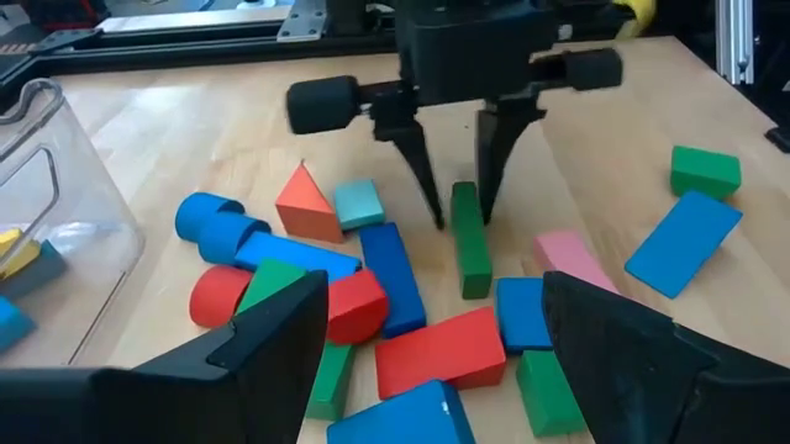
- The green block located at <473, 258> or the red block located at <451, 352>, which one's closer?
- The nearer one is the red block.
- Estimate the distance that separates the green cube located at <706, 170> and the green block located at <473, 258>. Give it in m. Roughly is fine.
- Looks like 0.17 m.
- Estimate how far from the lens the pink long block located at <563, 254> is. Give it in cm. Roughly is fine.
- Estimated at 23 cm.
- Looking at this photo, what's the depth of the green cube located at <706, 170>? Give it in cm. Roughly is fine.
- It's about 26 cm away.
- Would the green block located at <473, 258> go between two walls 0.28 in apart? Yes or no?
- No.
